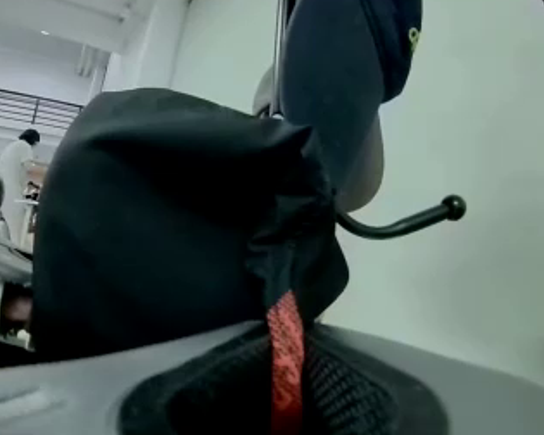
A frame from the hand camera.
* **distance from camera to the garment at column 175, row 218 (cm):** 12.3
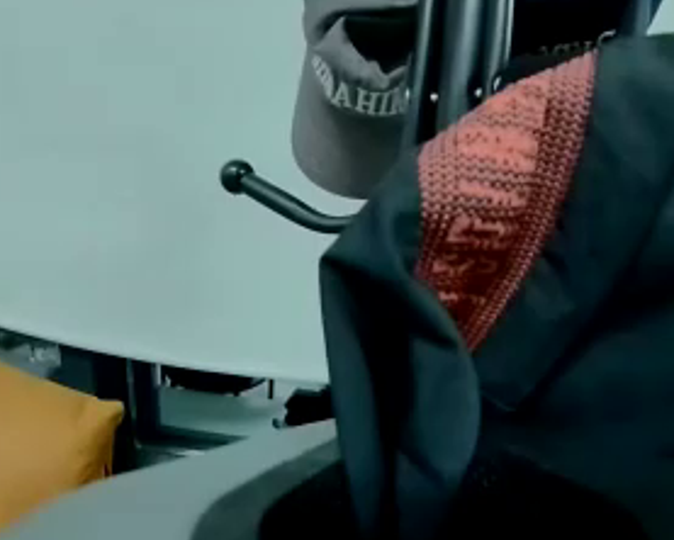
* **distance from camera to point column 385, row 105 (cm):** 20.9
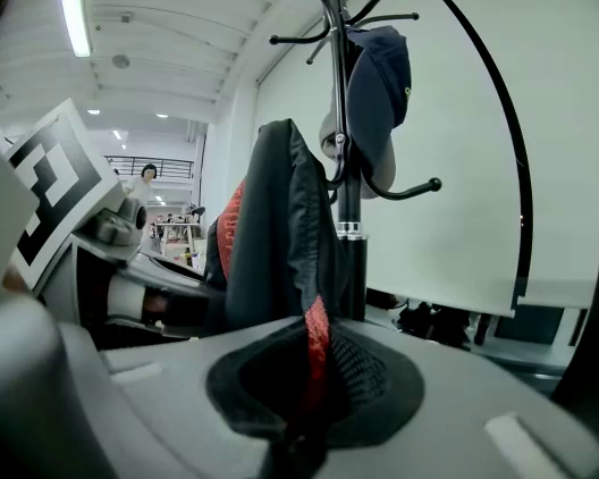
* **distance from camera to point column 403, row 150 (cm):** 47.4
